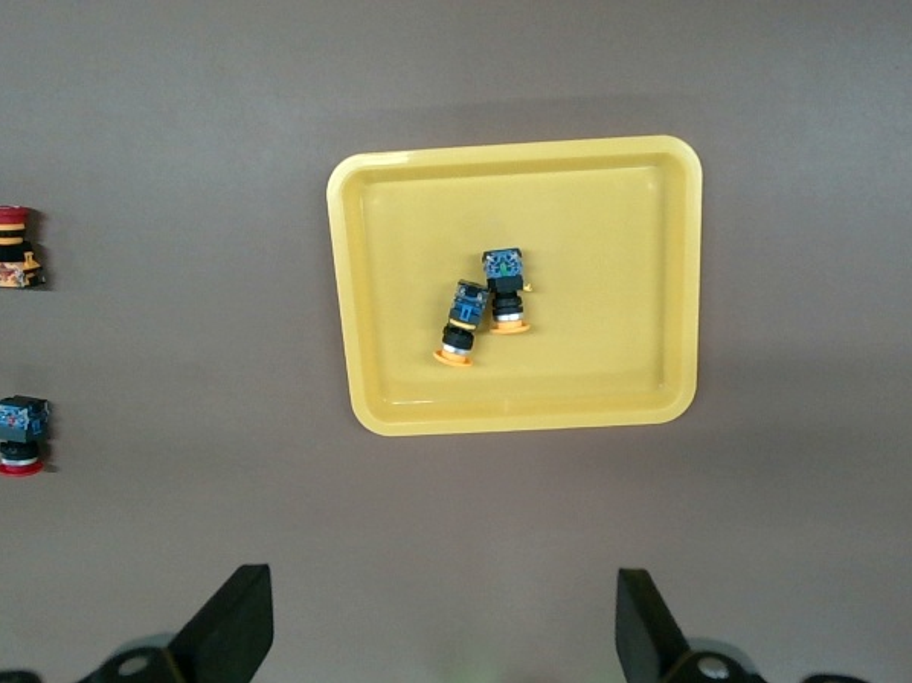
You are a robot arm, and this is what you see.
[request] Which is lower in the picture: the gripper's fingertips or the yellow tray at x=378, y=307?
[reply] the gripper's fingertips
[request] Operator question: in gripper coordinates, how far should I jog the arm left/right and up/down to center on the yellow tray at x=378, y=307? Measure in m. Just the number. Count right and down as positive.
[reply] -0.095, -0.071
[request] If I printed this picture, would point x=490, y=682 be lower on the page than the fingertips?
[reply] yes
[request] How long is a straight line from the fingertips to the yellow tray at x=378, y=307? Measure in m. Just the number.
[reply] 0.444
